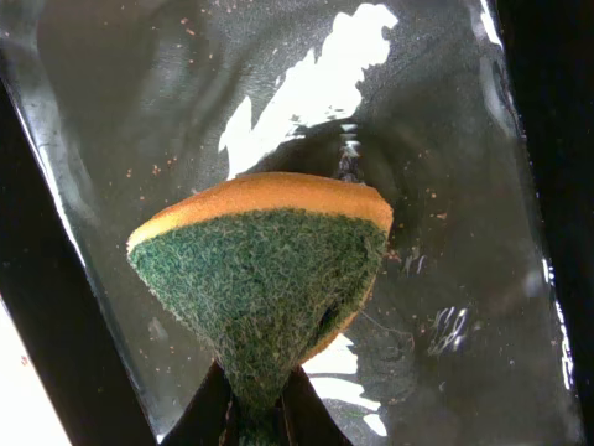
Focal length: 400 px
<question>Of point (204, 171) and the sponge at (259, 285), which lies nearer to the camera?</question>
<answer>the sponge at (259, 285)</answer>
<question>Depth to point (154, 22), please.</question>
<answer>13.8 centimetres</answer>
<question>Say the depth of point (104, 379).</question>
<answer>15.9 centimetres</answer>
<question>If you stretched a string from the sponge at (259, 285) straight to point (76, 363), how long would it be?</question>
<answer>11.4 centimetres</answer>
